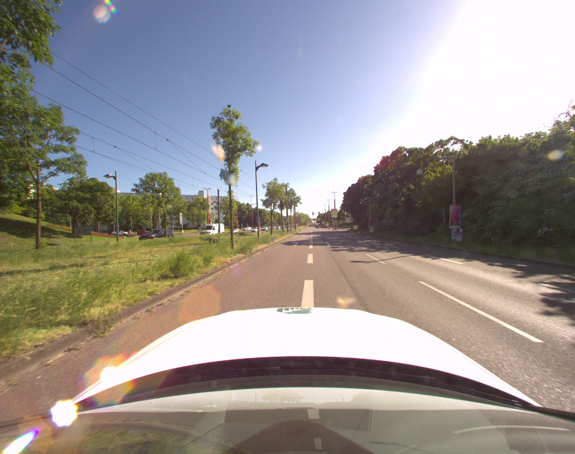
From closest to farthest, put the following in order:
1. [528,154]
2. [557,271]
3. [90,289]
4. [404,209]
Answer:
[90,289] < [557,271] < [528,154] < [404,209]

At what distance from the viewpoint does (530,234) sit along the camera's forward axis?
1163cm

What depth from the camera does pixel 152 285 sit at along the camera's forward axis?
15.5ft

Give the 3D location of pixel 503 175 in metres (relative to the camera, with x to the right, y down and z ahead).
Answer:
(16.42, -3.87, 16.66)

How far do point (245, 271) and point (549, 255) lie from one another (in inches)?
494

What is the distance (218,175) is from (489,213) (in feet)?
67.6

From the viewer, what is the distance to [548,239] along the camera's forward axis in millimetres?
10825

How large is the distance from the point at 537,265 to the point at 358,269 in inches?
273

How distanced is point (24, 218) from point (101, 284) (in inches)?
1729

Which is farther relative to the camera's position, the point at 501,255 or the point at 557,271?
the point at 501,255

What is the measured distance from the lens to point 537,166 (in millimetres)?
14253

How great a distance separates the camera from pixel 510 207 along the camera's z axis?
13048mm

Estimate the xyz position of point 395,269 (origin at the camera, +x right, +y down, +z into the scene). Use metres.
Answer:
(3.61, 1.49, 7.43)

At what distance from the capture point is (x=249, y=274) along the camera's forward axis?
275 inches

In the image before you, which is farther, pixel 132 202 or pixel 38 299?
pixel 132 202

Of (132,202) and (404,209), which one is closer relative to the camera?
(404,209)

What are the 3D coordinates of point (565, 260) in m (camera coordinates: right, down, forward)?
(10.09, 1.27, 7.92)

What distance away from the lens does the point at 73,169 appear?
562 inches

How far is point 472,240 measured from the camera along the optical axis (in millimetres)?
15781

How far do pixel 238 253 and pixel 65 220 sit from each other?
92.1 ft

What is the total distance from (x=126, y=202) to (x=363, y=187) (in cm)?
7914

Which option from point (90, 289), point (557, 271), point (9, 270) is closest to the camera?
point (90, 289)

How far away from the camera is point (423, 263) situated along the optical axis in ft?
27.8
